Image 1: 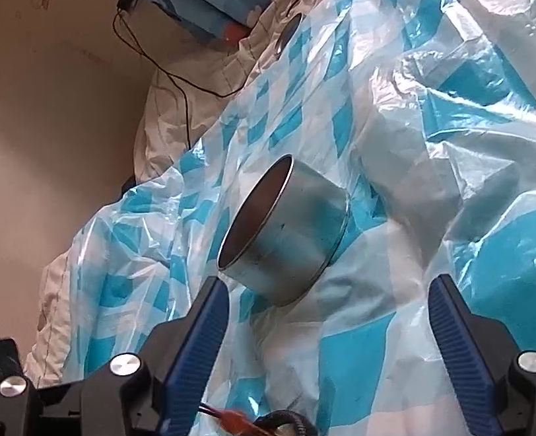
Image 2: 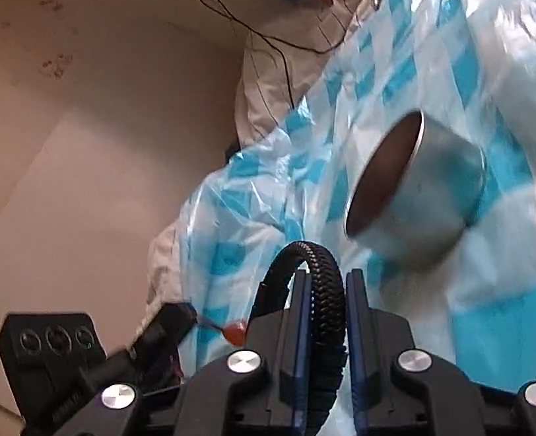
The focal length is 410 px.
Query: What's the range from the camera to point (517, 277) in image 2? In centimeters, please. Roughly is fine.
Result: 15
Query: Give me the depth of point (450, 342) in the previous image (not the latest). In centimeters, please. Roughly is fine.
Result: 9
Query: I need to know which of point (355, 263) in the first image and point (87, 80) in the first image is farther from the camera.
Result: point (87, 80) in the first image
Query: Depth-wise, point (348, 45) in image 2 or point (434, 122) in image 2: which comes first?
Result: point (434, 122) in image 2
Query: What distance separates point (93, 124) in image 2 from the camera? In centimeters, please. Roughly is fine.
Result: 112
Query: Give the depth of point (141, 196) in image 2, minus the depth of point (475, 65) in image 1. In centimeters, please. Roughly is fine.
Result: 89
